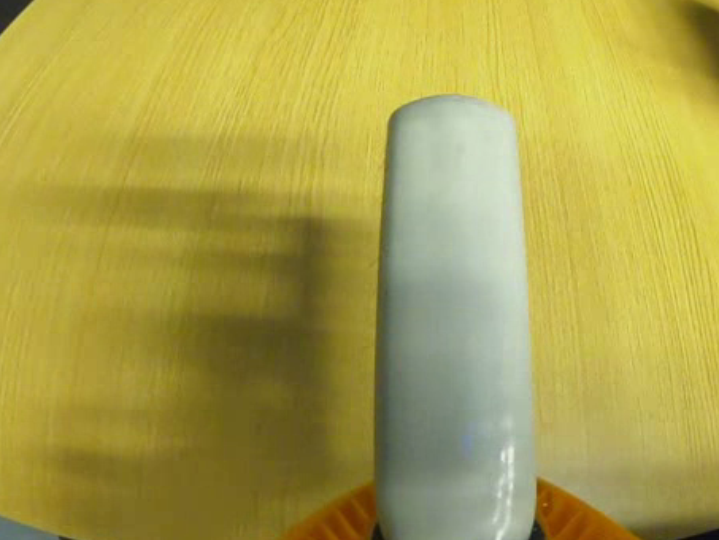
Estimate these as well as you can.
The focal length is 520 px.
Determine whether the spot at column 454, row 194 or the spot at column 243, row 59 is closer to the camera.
The spot at column 454, row 194, by the look of it.
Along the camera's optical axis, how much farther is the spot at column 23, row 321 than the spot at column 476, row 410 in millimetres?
Depth difference is 126 mm.
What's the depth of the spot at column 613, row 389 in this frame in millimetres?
About 245 mm.
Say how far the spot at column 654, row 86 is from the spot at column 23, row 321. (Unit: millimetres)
Best guess: 494 mm.
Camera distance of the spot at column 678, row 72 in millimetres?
Maybe 367 mm.
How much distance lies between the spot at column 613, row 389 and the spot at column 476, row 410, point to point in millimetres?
Approximately 184 mm.
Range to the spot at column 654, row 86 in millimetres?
Maybe 352 mm.
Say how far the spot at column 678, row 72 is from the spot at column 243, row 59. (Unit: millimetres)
They're about 379 mm apart.
